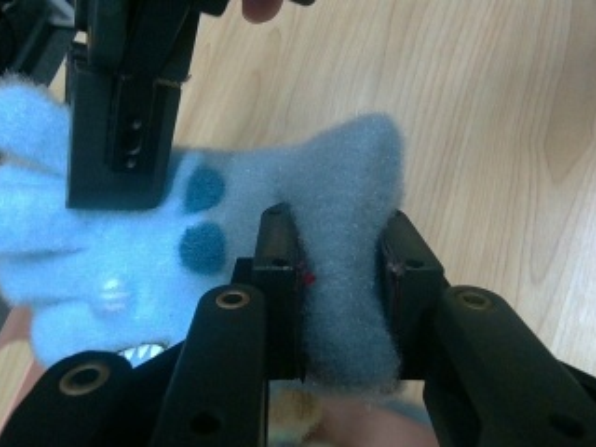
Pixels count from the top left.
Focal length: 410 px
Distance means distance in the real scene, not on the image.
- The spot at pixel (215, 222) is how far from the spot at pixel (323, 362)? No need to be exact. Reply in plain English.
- Straight-line distance, the spot at pixel (323, 362) to the spot at pixel (215, 222): 42 mm.
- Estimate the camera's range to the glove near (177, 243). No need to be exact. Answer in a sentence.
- The glove near (177, 243) sits 101 mm from the camera.
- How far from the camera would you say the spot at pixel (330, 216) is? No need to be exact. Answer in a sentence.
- From where the picture was taken, the spot at pixel (330, 216) is about 86 mm away.
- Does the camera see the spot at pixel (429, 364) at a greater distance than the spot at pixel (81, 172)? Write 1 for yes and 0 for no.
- 0
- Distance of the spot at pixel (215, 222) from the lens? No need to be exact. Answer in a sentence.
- The distance between the lens and the spot at pixel (215, 222) is 99 mm.
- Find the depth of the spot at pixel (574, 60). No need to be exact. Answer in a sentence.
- The range from the camera to the spot at pixel (574, 60) is 245 mm.
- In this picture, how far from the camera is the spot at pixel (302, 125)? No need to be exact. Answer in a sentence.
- As far as I can tell, the spot at pixel (302, 125) is 297 mm from the camera.
